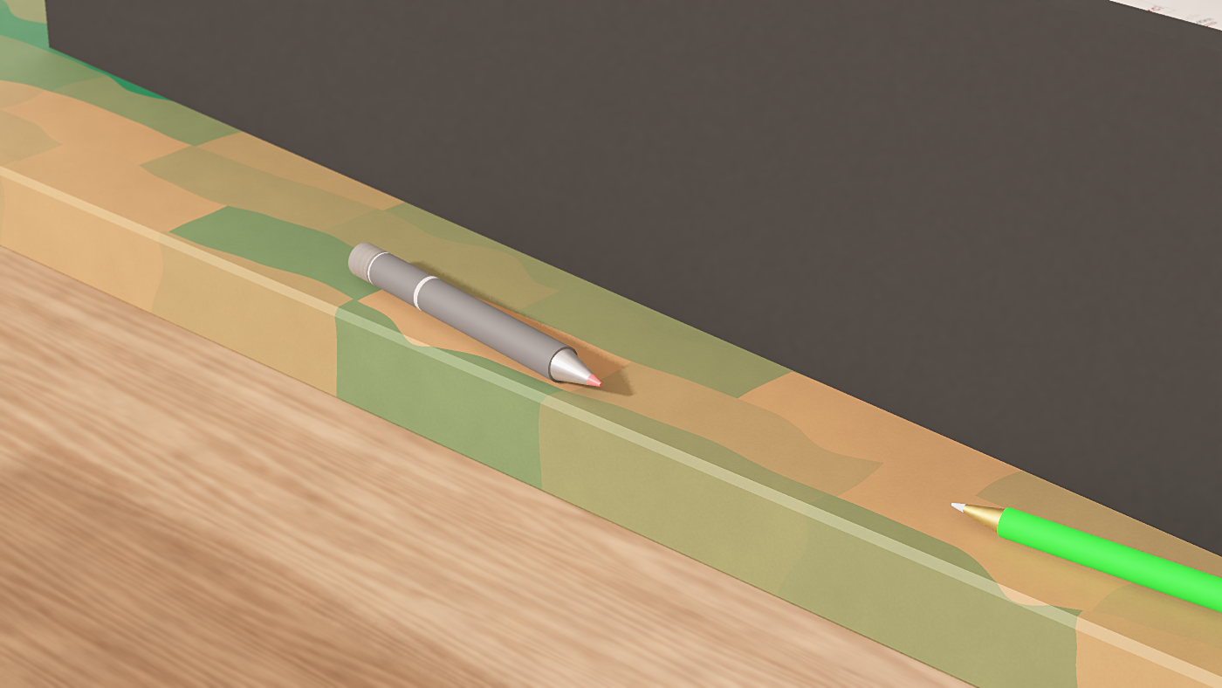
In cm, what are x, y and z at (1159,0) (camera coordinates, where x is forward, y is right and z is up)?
(88.7, 20.5, 12.9)

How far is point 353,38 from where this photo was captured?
0.746 meters

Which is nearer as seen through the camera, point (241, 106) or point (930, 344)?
point (930, 344)

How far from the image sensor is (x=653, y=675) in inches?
79.37

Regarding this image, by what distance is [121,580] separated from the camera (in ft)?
7.042

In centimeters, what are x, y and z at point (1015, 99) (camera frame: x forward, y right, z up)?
(56.2, 9.6, 5.8)

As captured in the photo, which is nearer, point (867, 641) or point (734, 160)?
point (734, 160)

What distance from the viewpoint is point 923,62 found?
57.9 centimetres

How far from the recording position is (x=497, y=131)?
70.7 centimetres

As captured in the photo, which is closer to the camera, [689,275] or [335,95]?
[689,275]

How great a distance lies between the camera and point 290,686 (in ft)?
6.542

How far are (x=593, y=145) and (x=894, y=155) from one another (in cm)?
11.2

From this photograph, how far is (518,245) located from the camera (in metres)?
0.716

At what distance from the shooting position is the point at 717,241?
0.651 m

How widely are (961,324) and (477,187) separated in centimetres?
18.6

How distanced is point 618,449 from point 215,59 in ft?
0.875

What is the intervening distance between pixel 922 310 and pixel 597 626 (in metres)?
1.507
